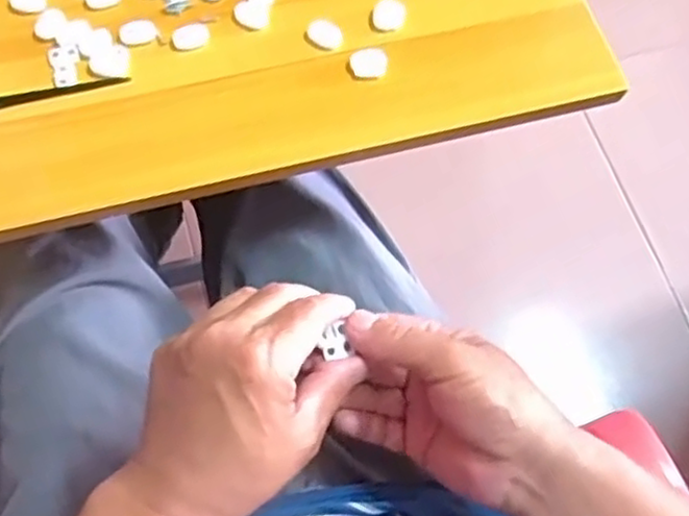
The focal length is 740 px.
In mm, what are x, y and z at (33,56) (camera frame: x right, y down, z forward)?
(-203, -131, 477)

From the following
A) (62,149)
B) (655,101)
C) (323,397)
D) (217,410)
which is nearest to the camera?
(217,410)

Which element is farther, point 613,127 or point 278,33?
point 613,127

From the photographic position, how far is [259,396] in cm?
32.1

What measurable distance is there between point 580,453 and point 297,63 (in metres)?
0.30

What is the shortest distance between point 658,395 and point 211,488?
2.829ft

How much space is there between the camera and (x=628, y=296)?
3.467ft

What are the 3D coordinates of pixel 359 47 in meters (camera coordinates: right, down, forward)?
(0.009, -0.142, 0.504)

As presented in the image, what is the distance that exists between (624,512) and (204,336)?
0.684 ft

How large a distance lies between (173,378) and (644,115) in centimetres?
90.4

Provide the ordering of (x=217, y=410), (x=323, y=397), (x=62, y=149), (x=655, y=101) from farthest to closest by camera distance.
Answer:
(x=655, y=101) → (x=62, y=149) → (x=323, y=397) → (x=217, y=410)

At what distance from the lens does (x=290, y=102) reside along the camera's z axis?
499 millimetres

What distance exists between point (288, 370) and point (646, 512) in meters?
0.17

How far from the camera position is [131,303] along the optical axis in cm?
51.0

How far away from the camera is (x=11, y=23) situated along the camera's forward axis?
486mm

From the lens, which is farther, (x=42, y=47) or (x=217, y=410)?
(x=42, y=47)

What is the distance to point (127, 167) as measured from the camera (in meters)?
0.49

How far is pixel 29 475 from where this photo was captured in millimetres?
435

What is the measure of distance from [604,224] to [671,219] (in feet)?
0.31

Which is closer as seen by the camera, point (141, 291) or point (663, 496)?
point (663, 496)

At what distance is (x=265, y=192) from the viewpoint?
563mm

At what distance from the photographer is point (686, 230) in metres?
1.01

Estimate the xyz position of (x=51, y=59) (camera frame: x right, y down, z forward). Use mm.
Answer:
(-191, -129, 477)
